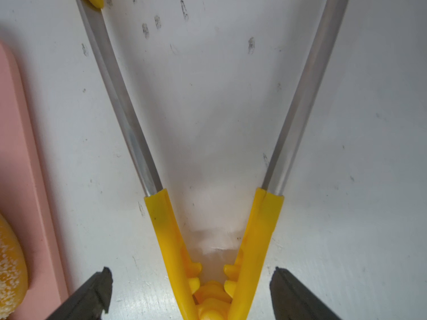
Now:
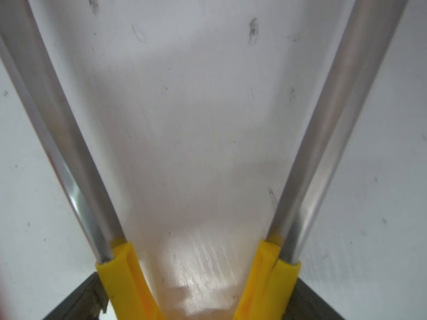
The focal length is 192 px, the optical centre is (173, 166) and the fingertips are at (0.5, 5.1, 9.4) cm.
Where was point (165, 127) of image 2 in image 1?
[189, 111]
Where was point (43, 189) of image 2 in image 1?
[103, 155]
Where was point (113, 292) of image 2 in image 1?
[154, 215]
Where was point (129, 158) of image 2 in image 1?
[164, 133]
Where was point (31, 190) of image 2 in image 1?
[94, 156]
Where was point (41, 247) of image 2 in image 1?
[98, 197]
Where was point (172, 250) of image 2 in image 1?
[192, 200]
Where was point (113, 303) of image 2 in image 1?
[153, 224]
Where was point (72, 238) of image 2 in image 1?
[120, 191]
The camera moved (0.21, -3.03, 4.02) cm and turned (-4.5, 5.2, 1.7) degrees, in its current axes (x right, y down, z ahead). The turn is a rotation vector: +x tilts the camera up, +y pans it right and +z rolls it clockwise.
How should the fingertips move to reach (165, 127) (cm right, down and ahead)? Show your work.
Same point in image 1: (189, 111)
Lens distortion: small, but non-square pixels can throw off triangulation
Depth: about 9.8 cm
Right of the camera = (x - centre x) * depth / focal length = (165 - 173) * 9.8 / 192 = -0.4 cm
Down from the camera = (y - centre y) * depth / focal length = (127 - 166) * 9.8 / 192 = -2.0 cm
From the fingertips = (right, down, depth) - fingertips = (-0.4, -2.0, 9.8) - (0.5, 5.1, 9.4) = (-0.9, -7.1, 0.4) cm
Between the fingers? no
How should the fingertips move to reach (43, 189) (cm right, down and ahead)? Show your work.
Same point in image 1: (103, 155)
Lens distortion: small
Corrected for the turn = (103, 155) rotated by (4.5, -5.2, -1.7) degrees = (81, 141)
Shift in y = 141 - 189 = -48 px
Pixels from centre = 141 - 166 = -25 px
Depth = (focal length * move down - pixels from centre * move ahead) / shift = (192 * (-3.03) - (-25) * 4.02) / (-48) = (-581.76 - (-100.5)) / (-48) = -481.26 / (-48) = 10.0 cm
Right of the camera = (x - centre x) * depth / focal length = (43 - 173) * 10.0 / 192 = -6.8 cm
Down from the camera = (y - centre y) * depth / focal length = (189 - 166) * 10.0 / 192 = 1.2 cm
From the fingertips = (right, down, depth) - fingertips = (-6.8, 1.2, 10.0) - (0.5, 5.1, 9.4) = (-7.3, -3.9, 0.6) cm
Between the fingers? no
